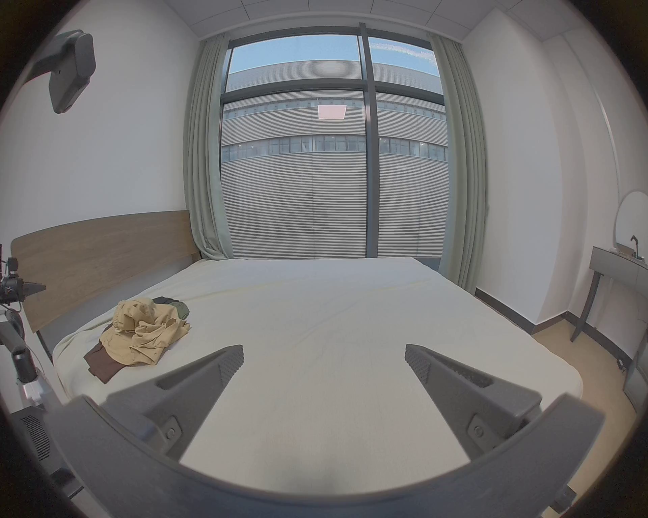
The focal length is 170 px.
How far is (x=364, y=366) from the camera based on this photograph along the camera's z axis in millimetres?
410

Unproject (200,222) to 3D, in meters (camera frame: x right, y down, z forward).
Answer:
(-1.044, -0.319, 1.297)

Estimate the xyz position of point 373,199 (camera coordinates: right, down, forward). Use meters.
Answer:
(0.418, -0.501, 1.365)

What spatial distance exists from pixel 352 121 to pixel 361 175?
510 millimetres

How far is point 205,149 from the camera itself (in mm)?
1164

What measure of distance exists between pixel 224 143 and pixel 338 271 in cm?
155.2

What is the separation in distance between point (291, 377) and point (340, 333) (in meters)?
0.219

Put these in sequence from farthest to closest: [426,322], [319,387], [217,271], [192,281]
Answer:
[217,271] > [192,281] > [426,322] > [319,387]

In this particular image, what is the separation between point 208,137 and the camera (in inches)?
44.29

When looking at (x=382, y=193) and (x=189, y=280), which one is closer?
(x=189, y=280)

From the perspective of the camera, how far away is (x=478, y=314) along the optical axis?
55.9cm

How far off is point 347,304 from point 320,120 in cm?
153.6

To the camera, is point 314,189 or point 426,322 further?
point 314,189

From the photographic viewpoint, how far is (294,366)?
0.419 metres

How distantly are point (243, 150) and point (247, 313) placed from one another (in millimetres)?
1444

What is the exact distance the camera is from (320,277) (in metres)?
1.038

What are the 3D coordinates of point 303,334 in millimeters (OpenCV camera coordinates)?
(-65, 244, 545)

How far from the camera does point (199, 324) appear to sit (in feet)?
1.869

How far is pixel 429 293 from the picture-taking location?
775 millimetres

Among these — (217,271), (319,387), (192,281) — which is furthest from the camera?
(217,271)

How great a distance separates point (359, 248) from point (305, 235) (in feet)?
1.656

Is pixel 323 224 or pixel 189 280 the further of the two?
pixel 323 224

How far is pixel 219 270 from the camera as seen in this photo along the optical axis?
115.8 centimetres
